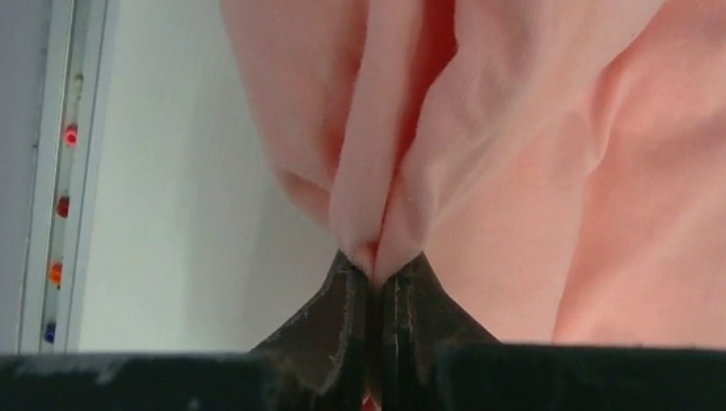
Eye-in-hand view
1. Is the metal frame rail seen at (81, 102) nearer the camera than the cloth seen at (574, 128), or is it the reverse?
the cloth
2. Need to know how much deeper pixel (678, 20) is than pixel (410, 138).
37 mm
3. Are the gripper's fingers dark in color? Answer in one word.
Yes
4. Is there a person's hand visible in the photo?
No, none is visible.
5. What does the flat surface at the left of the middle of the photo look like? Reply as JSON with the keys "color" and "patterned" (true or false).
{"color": "white", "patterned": false}
